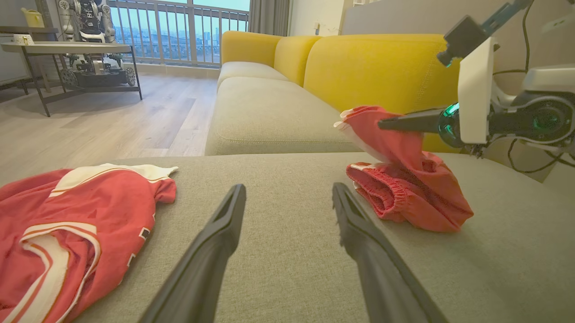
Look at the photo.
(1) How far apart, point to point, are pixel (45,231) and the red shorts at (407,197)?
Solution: 40.8 centimetres.
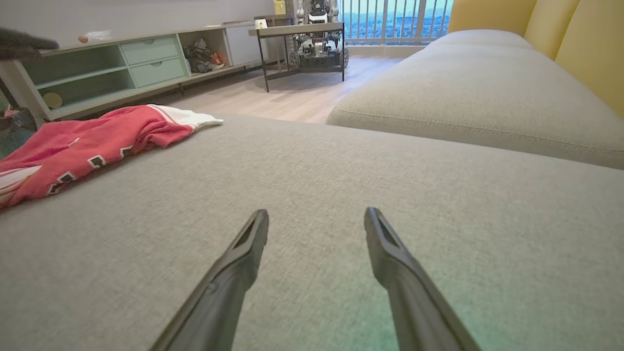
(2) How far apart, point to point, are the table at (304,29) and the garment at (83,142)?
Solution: 204.0 centimetres.
